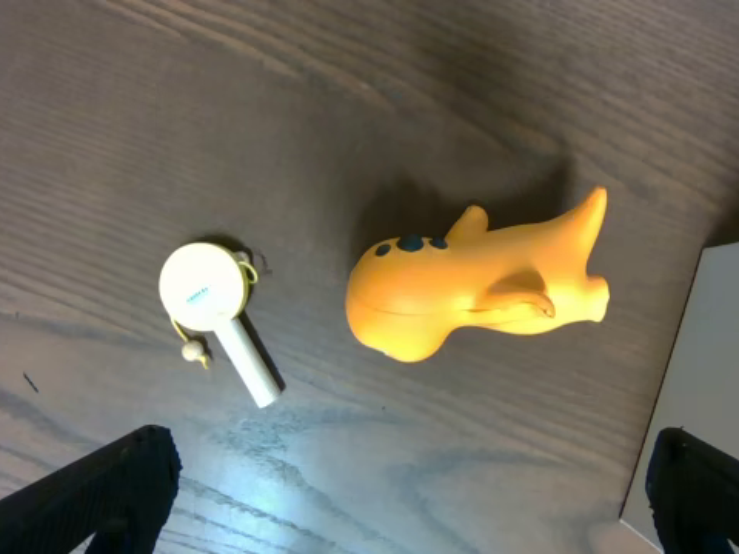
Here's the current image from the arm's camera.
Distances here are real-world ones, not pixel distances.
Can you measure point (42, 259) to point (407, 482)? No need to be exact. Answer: Approximately 25 cm
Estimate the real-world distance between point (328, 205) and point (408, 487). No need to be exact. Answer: Approximately 18 cm
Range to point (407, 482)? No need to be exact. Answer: Approximately 30 cm
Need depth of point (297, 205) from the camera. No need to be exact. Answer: Approximately 31 cm
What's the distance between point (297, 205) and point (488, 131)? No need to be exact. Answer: Approximately 13 cm
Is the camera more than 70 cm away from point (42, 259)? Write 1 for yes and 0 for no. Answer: 0
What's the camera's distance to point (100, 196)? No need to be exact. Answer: Approximately 31 cm
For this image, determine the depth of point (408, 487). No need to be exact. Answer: Approximately 30 cm
